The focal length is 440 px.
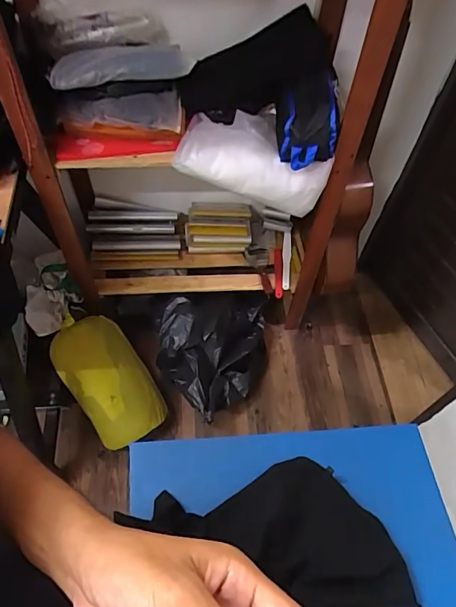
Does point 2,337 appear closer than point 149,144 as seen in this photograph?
Yes

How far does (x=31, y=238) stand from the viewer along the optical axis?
1.529 m

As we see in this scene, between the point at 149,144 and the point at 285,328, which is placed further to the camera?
the point at 285,328

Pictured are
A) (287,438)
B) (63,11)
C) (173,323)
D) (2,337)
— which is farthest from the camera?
(173,323)

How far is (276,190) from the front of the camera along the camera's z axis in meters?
1.157

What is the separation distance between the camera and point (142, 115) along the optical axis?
41.62 inches

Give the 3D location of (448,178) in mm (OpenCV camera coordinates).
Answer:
(753, -421, 1584)

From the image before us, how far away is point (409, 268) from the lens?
6.067 feet

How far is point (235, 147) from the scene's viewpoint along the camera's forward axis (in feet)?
3.742

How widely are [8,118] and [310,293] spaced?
3.441ft

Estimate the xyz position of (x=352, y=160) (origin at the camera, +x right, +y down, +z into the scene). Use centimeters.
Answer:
(32.0, -36.4, 119.0)

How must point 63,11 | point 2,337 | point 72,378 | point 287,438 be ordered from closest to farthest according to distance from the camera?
1. point 287,438
2. point 2,337
3. point 63,11
4. point 72,378

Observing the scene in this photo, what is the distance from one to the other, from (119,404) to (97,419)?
0.305ft

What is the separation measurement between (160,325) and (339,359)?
29.09 inches

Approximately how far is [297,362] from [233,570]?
154.3 cm

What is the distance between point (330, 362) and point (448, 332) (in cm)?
47.9

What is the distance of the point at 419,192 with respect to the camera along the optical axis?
5.472 feet

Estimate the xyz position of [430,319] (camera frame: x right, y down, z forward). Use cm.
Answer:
(82.4, 7.1, 183.2)

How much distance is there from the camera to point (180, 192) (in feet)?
5.375

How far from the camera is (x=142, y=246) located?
1593 mm

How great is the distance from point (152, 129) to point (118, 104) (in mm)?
95

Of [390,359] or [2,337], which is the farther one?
[390,359]

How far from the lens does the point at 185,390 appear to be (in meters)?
1.452
